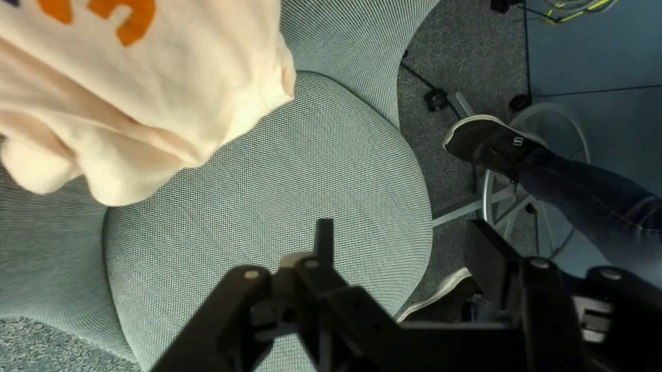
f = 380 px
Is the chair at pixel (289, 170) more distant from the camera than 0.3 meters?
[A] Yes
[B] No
[A] Yes
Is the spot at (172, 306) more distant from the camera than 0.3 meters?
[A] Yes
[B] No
[A] Yes
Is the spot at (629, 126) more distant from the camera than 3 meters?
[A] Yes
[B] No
[B] No
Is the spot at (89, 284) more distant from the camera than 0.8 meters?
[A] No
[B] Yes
[A] No
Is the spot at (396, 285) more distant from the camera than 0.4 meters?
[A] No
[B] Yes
[B] Yes
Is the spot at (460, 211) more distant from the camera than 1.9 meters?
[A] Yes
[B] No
[B] No
